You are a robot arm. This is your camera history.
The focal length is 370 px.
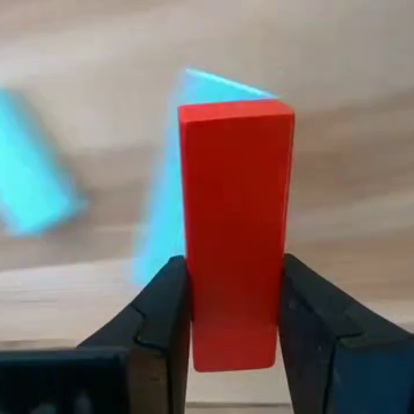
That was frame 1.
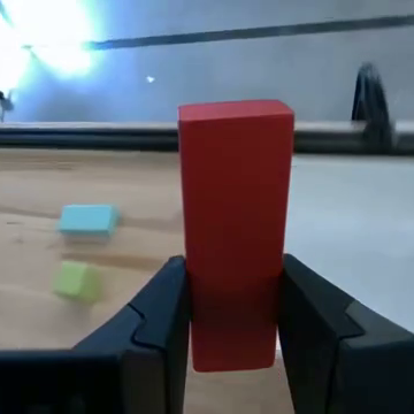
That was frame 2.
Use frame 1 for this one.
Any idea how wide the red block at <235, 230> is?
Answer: 2.3 centimeters.
